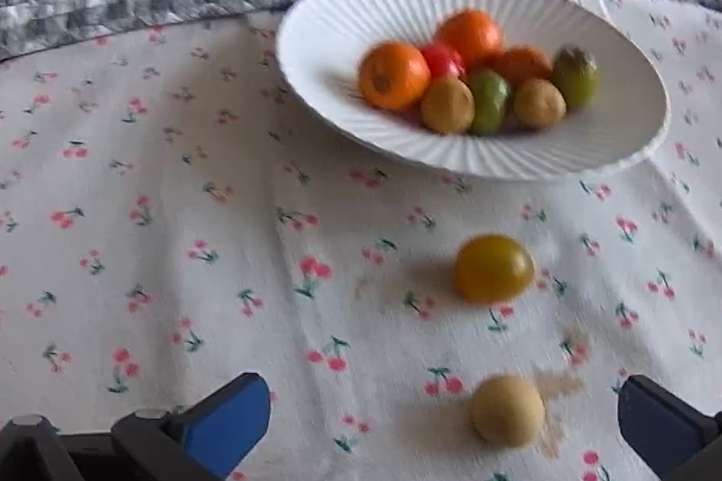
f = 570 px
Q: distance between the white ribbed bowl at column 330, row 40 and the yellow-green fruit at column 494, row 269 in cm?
16.7 cm
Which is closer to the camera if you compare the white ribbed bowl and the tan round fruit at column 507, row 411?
the tan round fruit
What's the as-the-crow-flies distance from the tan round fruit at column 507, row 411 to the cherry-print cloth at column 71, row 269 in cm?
19.3 cm
